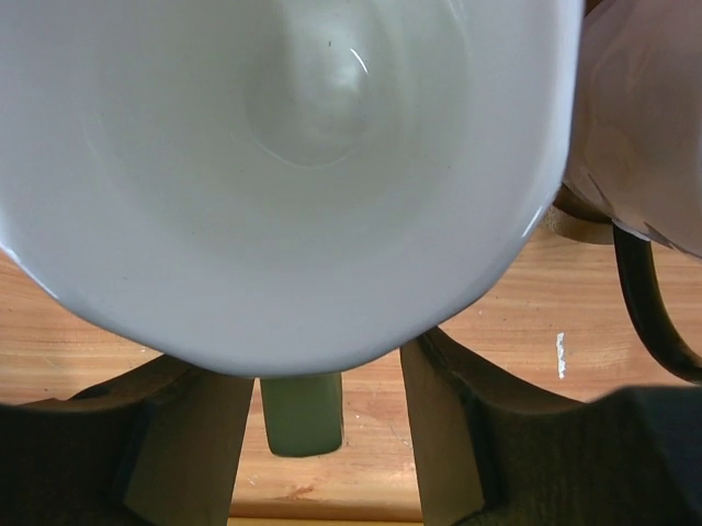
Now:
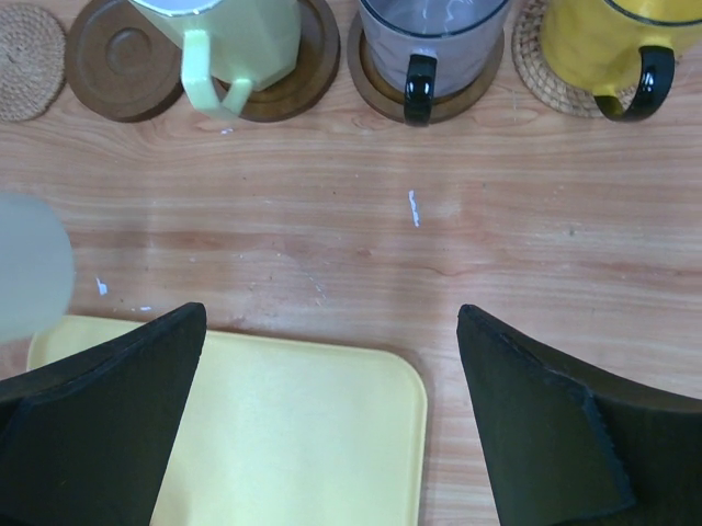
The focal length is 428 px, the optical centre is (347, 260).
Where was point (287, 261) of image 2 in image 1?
[371, 424]
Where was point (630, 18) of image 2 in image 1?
out of view
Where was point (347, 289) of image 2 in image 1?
hidden
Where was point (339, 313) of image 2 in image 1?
hidden
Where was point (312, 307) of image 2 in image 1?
[406, 472]
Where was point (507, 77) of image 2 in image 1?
out of view
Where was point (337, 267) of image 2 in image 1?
hidden
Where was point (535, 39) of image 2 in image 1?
out of view
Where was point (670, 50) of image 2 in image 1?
out of view
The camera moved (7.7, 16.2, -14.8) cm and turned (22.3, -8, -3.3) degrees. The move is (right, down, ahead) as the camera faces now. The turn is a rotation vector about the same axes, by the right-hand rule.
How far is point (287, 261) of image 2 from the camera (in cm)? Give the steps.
Match in image 1: (371, 424)
Lens distortion: small
Corrected for the turn = (371, 424) rotated by (-22.3, 8, 3.3) degrees = (430, 673)
Disparity in y = 673 - 261 = 412 px
Pixels from centre = 673 - 260 = 413 px
Depth = (focal length * move down - pixels from centre * move ahead) / disparity = (428 * 16.2 - 413 * (-14.8)) / 412 = (6933.6 - (-6112.4)) / 412 = 13046 / 412 = 31.7 cm
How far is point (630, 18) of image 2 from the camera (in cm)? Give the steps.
Match in image 1: out of view, so can't triangulate
Estimated depth: about 20.4 cm
